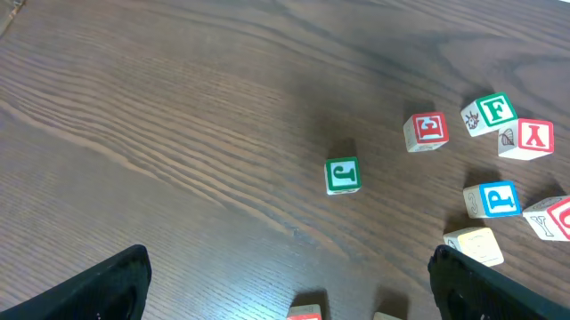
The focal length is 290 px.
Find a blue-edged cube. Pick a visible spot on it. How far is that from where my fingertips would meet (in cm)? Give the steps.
Where the fingertips would meet: pixel (284, 262), depth ≈ 9.5 cm
Blue-edged cube: pixel (492, 198), depth ≈ 25.3 cm
Ahead = object depth - fingertip depth = 25.3 - 9.5 = 15.8 cm
Right of the fingertips ≈ 18.2 cm
Down from the fingertips ≈ 0.0 cm
Straight-line distance = √(ahead² + right² + down²) = √(15.8² + 18.2² + 0.0²) = 24.1 cm
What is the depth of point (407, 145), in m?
0.299
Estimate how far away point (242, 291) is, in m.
0.283
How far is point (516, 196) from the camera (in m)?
0.251
